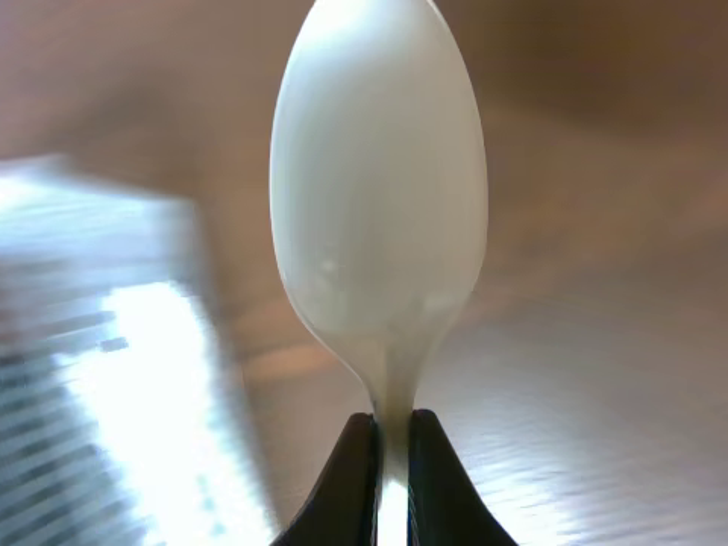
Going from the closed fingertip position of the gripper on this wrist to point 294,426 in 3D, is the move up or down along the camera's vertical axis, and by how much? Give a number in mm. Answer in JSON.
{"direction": "down", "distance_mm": 49}

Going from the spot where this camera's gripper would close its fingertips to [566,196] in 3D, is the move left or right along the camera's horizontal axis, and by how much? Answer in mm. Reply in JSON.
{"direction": "right", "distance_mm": 82}

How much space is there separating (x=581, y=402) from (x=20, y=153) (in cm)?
37.8

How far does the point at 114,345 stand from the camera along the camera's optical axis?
31.6 centimetres

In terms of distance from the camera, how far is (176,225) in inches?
11.40

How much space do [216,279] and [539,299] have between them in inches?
6.88

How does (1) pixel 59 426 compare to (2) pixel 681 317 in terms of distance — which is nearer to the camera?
(2) pixel 681 317

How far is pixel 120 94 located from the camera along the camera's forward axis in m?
0.299

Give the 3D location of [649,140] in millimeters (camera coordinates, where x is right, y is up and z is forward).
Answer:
(113, 52, 189)

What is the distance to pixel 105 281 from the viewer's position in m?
0.315

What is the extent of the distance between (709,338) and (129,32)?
13.26 inches

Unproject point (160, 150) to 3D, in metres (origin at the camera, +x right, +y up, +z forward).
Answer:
(-0.119, 0.071, 0.290)

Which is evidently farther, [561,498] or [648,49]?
[561,498]

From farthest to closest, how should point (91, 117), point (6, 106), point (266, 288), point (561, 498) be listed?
point (6, 106), point (91, 117), point (266, 288), point (561, 498)

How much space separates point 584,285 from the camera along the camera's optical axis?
0.667ft

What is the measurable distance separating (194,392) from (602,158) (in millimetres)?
249

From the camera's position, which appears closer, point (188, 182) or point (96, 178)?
point (188, 182)

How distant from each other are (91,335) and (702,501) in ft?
1.124

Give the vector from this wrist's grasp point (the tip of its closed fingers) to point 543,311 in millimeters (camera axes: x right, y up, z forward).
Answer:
(75, 18, 116)

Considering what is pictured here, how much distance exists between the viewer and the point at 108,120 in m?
0.305

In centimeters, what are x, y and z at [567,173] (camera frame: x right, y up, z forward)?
(8.6, 4.2, 20.2)

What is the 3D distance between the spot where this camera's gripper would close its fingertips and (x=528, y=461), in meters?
0.152

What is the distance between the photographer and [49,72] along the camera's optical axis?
32.2 centimetres

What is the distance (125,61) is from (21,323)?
177mm

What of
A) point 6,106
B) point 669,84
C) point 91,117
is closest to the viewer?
point 669,84

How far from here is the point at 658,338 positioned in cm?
19.3

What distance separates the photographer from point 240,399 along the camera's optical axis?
28.2 centimetres
